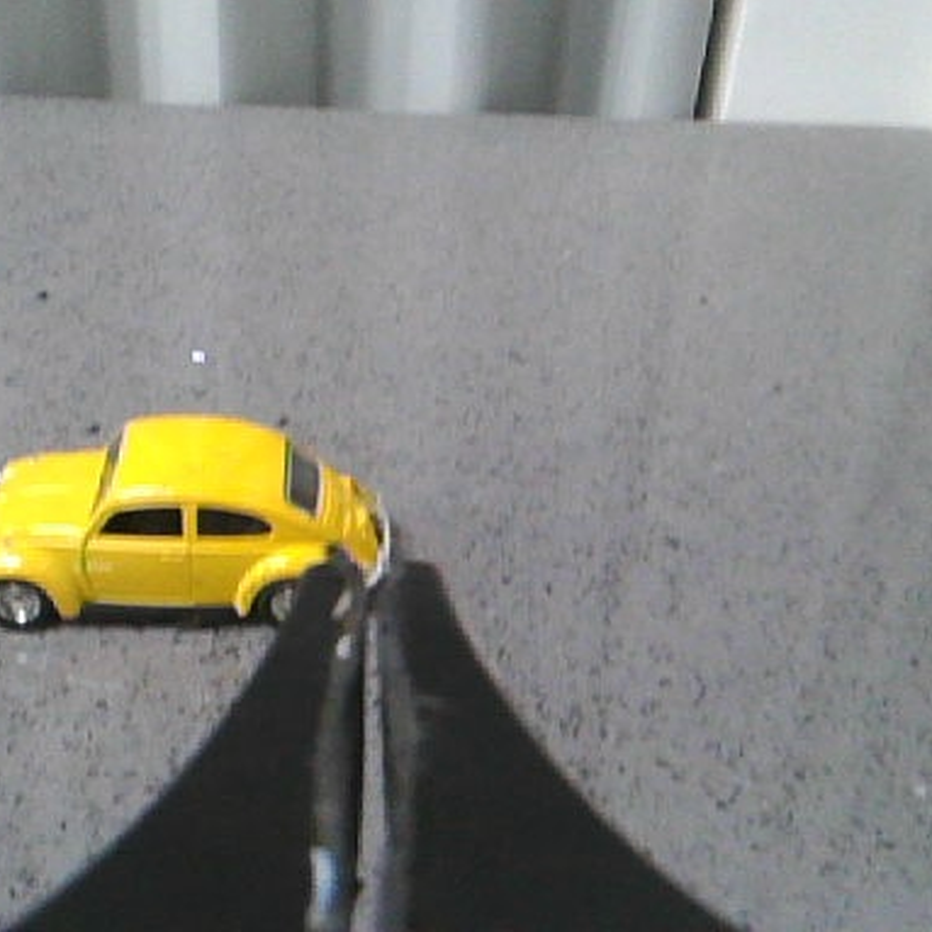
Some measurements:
(1) I need to know whether the beetle at pixel (166, 521) is less than 8 centimeters from the hand's fingertips.
Solution: No.
